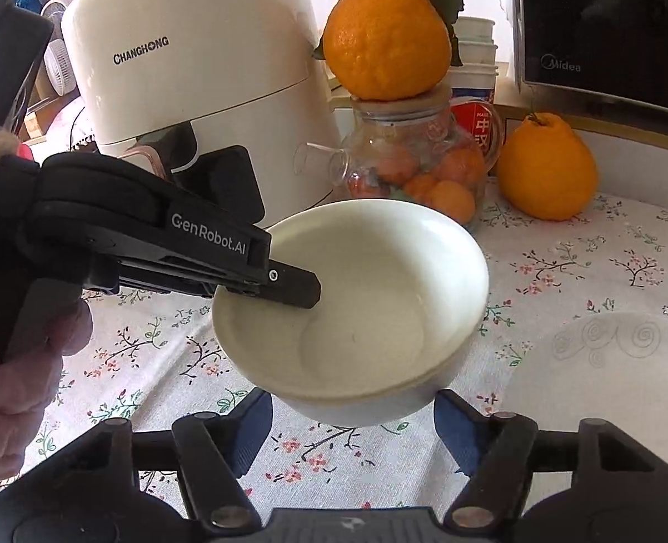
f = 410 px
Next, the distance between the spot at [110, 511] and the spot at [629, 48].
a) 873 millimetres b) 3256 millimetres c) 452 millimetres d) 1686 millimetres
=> c) 452 millimetres
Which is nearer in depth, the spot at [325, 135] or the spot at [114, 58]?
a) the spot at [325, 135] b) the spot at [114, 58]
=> b) the spot at [114, 58]
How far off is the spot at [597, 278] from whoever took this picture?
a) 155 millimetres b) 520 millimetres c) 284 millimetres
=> c) 284 millimetres
